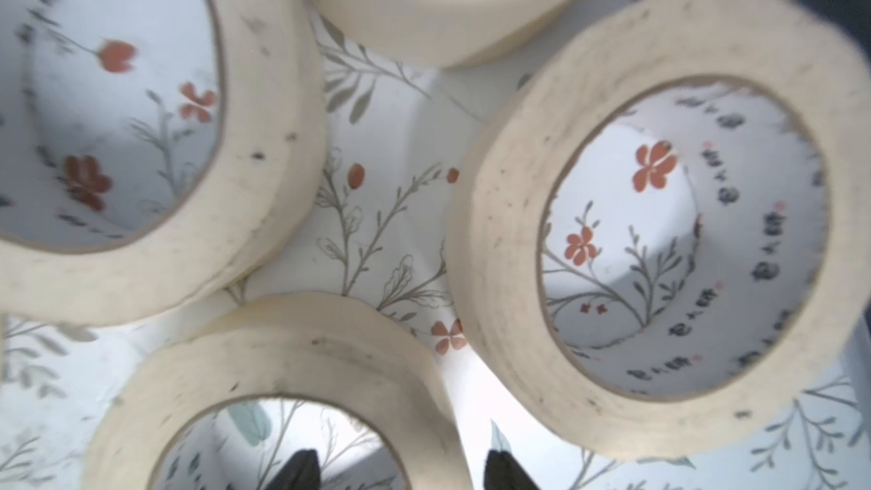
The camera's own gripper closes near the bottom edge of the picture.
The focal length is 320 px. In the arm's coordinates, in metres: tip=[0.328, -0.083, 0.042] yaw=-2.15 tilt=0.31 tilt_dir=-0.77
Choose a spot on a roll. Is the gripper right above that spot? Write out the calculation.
Roll: pixel (665, 237)
Going straight down, the gripper lands at: (407, 468)
Error right in the image ≈ 0.098 m
Error up in the image ≈ 0.063 m
Image right, in the arm's axes = (cos(yaw), sin(yaw)) = (cos(-2.15), sin(-2.15)) = (-0.547, -0.837)
Image up, in the arm's axes = (-sin(yaw), cos(yaw)) = (0.837, -0.547)
Move = error right * image right + error up * image up = 0.098 * (-0.547, -0.837) + 0.063 * (0.837, -0.547) = (-0.001, -0.116) m
Goal = tip + move = (0.328, -0.083) + (-0.001, -0.116) = (0.327, -0.199) m
Length of the move = sqrt((-0.001)^2 + (-0.116)^2) = 0.116 m
Lined up (within 0.02 m)? 0.116 >= 0.02, so no
